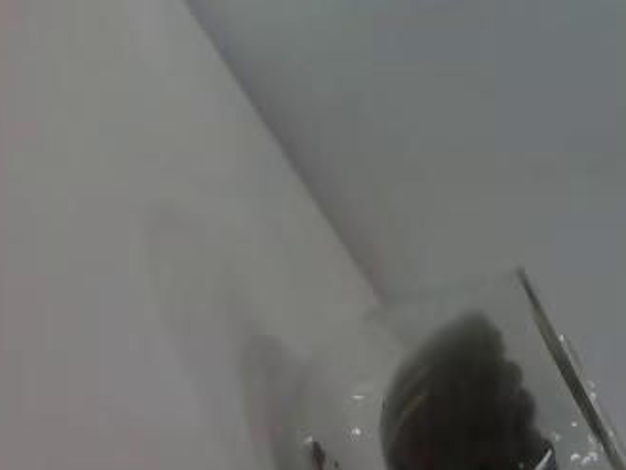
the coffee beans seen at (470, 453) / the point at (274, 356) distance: 9 cm
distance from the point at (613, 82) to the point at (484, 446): 31 cm
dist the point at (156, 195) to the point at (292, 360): 8 cm
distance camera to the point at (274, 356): 35 cm
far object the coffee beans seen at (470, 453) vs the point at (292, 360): the point at (292, 360)
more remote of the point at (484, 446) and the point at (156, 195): the point at (156, 195)
